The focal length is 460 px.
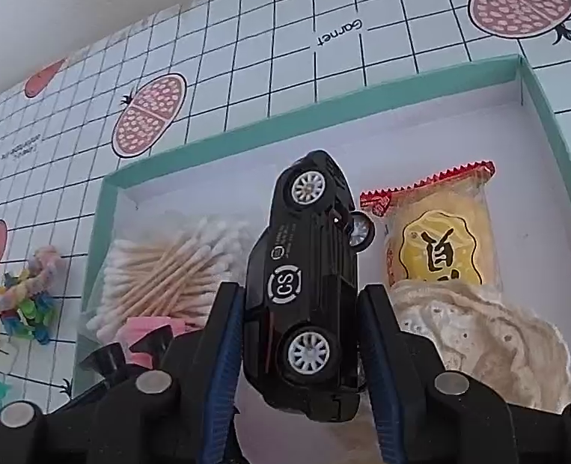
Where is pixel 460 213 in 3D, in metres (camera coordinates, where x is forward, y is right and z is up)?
(0.159, 0.063, 0.006)

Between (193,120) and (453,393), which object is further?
(193,120)

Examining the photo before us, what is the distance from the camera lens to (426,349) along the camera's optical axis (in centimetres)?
9.5

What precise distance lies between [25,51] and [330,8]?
1.461ft

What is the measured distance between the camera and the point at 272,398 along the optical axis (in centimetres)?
10.9

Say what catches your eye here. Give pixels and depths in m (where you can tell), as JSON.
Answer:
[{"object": "cream lace cloth", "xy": [476, 344]}, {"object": "tray", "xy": [326, 112], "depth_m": 0.210}, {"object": "yellow snack packet", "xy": [442, 254], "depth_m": 0.156}, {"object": "black toy car", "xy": [307, 284], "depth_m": 0.108}]

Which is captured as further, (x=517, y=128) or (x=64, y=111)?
(x=64, y=111)

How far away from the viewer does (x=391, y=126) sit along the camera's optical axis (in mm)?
210

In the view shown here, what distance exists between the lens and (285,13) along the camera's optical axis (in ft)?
0.96

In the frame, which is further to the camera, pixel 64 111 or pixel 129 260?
pixel 64 111

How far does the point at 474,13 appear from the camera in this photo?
0.23m

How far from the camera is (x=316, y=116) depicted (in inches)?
8.35

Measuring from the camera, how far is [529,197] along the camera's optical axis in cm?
17.2

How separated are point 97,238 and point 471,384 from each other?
212 mm

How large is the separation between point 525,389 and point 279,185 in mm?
90

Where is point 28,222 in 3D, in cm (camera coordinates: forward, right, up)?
(33.1, -20.6, 0.2)

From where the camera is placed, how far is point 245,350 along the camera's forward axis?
114 mm

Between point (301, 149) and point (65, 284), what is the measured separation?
181 millimetres
